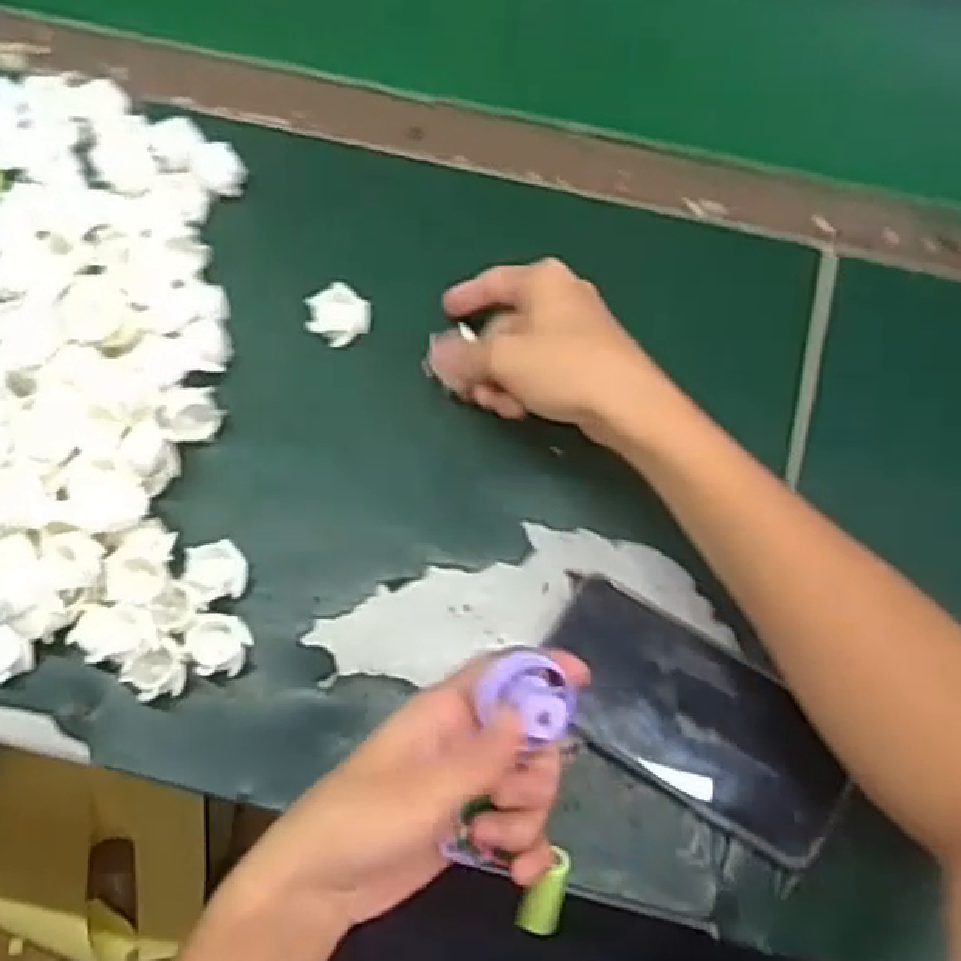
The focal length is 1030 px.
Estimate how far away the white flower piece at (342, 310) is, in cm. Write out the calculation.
Edges: (306, 314), (372, 314)
Real span ≈ 3.8 cm
Span in the image = 372 - 306 = 66 px
Distance from the camera = focal length × real span / span in the image = 1030 × 3.8 / 66 = 59.3 cm
